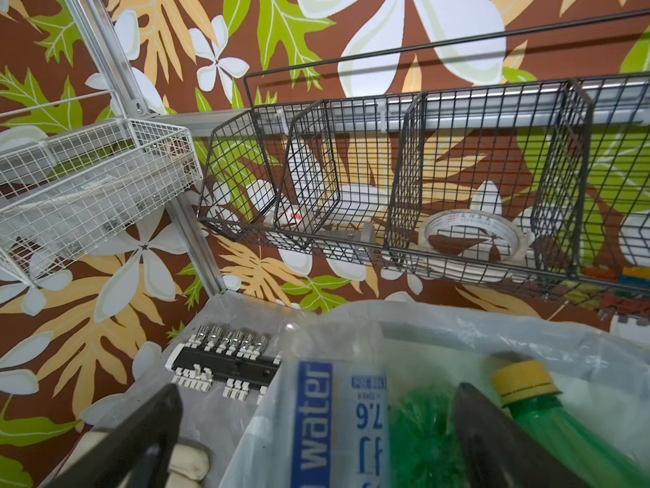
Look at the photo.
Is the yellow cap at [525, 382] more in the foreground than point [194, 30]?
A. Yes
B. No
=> A. Yes
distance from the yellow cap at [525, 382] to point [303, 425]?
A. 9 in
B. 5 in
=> B. 5 in
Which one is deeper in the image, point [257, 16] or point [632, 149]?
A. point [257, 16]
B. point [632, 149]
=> A. point [257, 16]
